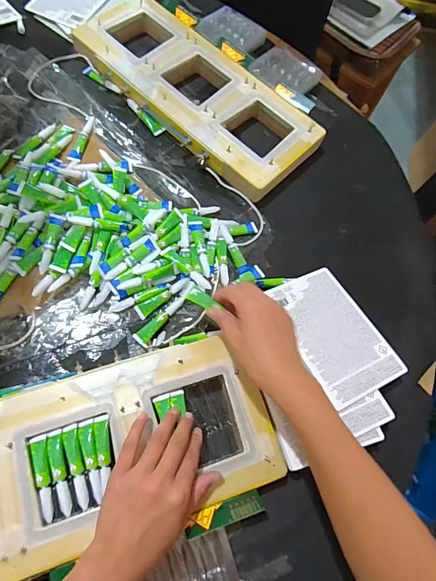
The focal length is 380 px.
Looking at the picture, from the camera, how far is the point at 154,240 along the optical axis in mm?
501

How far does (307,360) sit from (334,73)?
2.866 feet

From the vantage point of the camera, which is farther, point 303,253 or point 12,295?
point 303,253

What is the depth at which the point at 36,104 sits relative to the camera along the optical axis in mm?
585

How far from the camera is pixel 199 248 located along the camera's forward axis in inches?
20.31

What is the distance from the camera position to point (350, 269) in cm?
54.7

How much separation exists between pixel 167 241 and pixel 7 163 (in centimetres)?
26.9

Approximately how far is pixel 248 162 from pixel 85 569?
0.51 m

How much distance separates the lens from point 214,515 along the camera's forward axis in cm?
38.9

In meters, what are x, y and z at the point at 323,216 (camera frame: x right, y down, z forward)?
(0.163, -0.115, 0.592)

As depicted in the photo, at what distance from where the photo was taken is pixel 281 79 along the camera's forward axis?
656mm

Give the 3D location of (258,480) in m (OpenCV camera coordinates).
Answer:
(0.042, 0.200, 0.406)

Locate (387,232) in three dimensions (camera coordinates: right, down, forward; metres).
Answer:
(0.248, -0.086, 0.564)

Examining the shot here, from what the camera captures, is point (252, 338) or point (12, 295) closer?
point (252, 338)

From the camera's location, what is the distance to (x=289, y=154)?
565mm

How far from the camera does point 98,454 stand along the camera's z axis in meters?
0.39

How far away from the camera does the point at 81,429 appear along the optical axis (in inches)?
16.00

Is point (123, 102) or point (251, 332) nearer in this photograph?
point (251, 332)

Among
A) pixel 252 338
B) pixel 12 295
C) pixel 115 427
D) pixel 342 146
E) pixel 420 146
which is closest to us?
pixel 252 338

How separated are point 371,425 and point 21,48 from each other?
784 mm

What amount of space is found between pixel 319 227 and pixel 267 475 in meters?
0.36

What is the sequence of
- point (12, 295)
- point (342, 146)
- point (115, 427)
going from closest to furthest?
1. point (115, 427)
2. point (12, 295)
3. point (342, 146)

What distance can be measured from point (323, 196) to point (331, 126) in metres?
0.14
